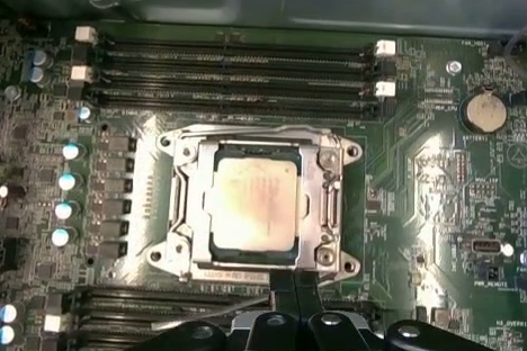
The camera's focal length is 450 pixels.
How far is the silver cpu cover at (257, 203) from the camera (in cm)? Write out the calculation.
Actual span ≈ 8.2 cm
Opposite edges: (170, 202), (341, 205)
Span in the image = √((341 − 170)² + (205 − 202)²) = 171 px
Distance from the camera = focal length × actual span / span in the image = 450 × 8.2 / 171 = 21.6 cm
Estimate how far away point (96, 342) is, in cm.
20.6
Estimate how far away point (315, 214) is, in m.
0.213
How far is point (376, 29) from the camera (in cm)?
23.2
